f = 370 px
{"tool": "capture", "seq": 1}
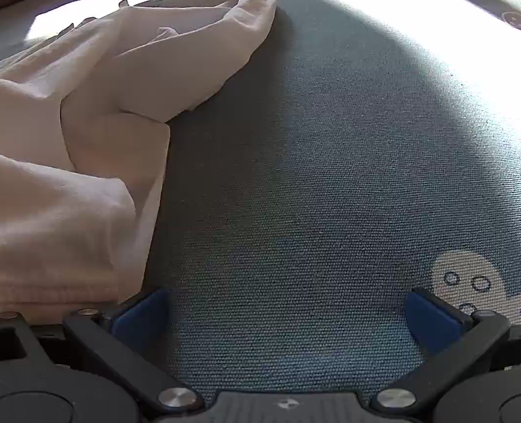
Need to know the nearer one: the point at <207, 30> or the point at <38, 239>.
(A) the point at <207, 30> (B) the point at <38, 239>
B
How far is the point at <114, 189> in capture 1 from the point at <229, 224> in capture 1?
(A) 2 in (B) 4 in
A
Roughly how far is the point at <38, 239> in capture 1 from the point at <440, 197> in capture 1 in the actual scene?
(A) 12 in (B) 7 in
B
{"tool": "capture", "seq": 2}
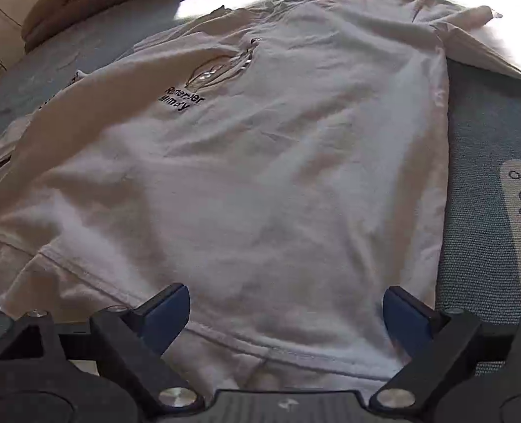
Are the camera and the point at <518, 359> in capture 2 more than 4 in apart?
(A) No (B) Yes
A
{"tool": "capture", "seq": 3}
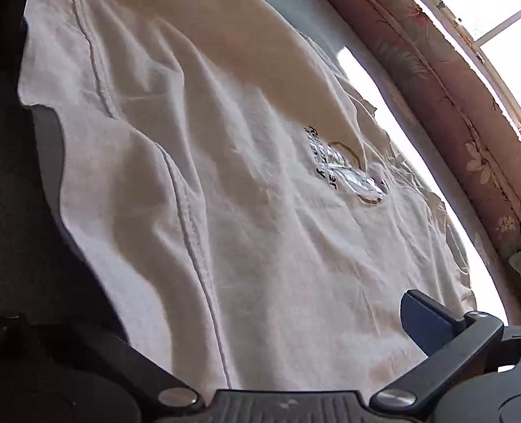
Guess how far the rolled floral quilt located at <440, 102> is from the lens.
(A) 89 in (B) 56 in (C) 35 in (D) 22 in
C
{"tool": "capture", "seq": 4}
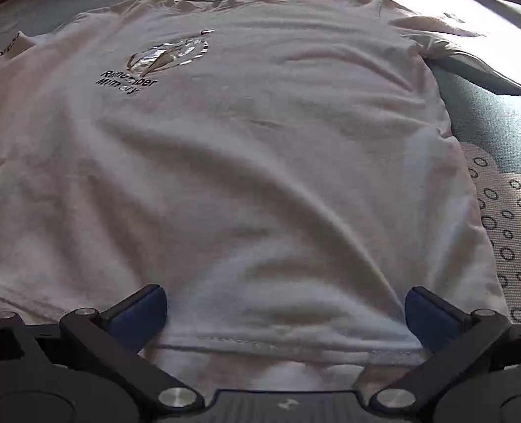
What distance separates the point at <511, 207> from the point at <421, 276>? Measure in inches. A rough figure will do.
3 in
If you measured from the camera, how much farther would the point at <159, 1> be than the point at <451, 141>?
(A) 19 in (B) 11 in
B
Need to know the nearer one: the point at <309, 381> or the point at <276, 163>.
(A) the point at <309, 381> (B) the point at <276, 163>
A
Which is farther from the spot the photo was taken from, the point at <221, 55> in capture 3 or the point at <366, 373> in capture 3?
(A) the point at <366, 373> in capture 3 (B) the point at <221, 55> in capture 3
B
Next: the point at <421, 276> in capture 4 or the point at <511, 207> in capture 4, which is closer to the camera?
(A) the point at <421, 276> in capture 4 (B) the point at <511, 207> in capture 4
A
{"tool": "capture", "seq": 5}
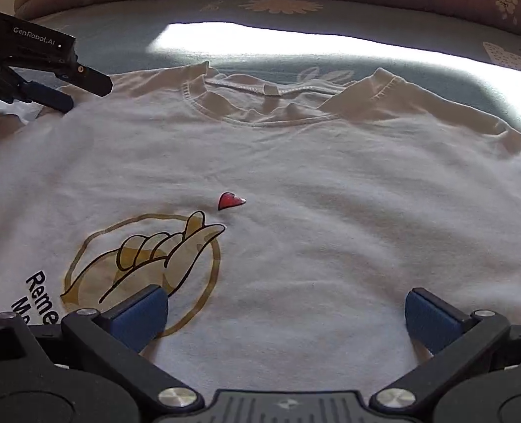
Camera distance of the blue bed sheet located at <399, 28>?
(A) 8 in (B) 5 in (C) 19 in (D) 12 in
C
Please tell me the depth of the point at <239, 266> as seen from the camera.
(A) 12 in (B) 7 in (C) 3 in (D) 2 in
B
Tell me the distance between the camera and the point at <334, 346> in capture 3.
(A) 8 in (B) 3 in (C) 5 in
A
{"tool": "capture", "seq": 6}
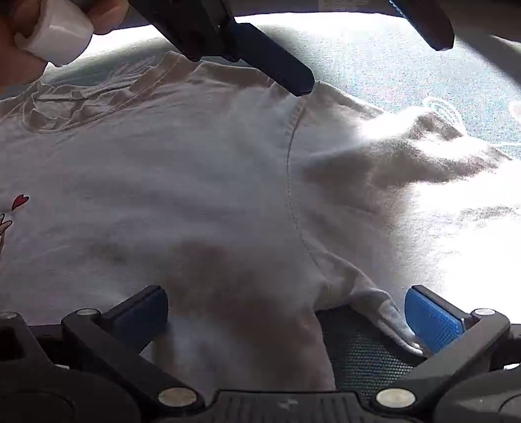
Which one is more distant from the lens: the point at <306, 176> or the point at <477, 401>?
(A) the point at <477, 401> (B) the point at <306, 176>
B
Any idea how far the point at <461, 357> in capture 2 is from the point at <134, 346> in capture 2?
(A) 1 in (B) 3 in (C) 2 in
B
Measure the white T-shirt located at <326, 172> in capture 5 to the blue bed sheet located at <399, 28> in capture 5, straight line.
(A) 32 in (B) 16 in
B
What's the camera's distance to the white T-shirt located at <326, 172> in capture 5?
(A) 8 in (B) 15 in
A
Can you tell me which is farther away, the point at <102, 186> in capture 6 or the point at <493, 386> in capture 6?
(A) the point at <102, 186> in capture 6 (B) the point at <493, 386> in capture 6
A
